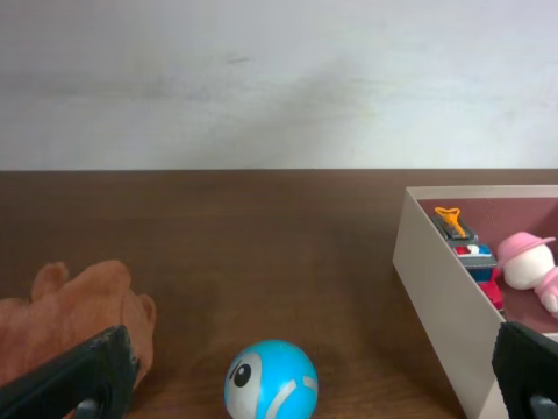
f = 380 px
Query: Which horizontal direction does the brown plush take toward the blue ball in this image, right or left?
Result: right
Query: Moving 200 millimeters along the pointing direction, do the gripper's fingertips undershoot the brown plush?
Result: no
